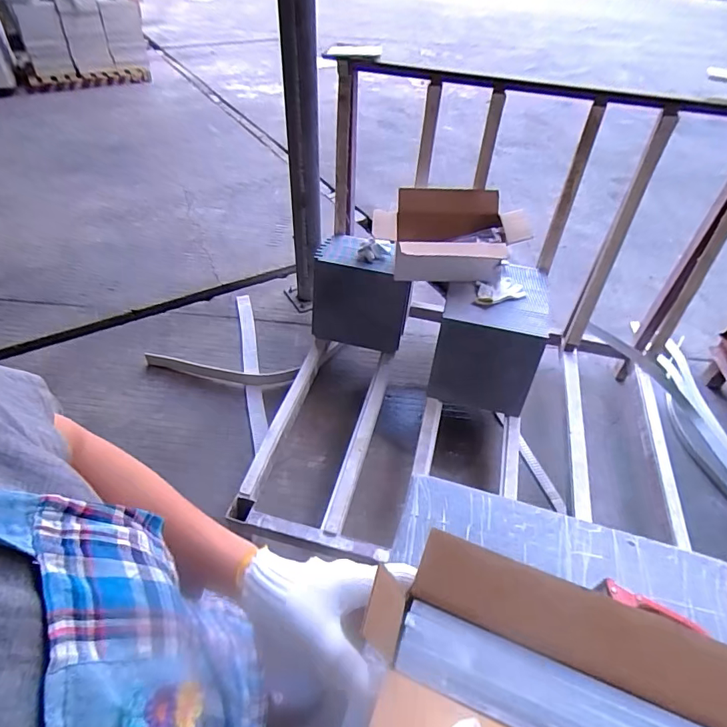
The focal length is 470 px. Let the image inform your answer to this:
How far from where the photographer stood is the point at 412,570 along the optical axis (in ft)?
1.287

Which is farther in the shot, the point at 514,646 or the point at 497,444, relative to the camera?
the point at 497,444

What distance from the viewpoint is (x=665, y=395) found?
1.767 m

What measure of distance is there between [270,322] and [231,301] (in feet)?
0.793

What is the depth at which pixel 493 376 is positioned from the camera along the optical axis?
1450mm

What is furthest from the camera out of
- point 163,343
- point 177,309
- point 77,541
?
point 177,309

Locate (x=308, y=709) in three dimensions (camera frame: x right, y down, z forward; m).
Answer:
(-0.127, 0.801, 1.085)

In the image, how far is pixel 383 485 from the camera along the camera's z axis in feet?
5.002

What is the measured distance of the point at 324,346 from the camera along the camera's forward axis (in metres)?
1.809

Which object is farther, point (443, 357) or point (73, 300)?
point (73, 300)

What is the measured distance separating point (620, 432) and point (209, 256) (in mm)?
2077

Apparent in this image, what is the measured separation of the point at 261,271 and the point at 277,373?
78.1 cm

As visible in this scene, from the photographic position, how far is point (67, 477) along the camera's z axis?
9.70 inches

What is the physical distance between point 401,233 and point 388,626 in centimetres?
129.4

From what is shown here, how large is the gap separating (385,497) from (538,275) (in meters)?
0.896

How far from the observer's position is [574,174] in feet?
4.650

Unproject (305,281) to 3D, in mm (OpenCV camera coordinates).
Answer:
(-254, -360, 2067)

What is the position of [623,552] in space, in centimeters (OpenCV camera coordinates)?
(41.4, 30.0, 74.5)

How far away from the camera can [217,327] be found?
2.063 meters

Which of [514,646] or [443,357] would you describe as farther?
[443,357]

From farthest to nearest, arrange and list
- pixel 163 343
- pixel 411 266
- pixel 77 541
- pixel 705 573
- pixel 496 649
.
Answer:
pixel 163 343 > pixel 411 266 > pixel 705 573 > pixel 496 649 > pixel 77 541

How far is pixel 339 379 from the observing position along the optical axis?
181.6 cm

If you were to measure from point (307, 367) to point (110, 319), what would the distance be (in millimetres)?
1096
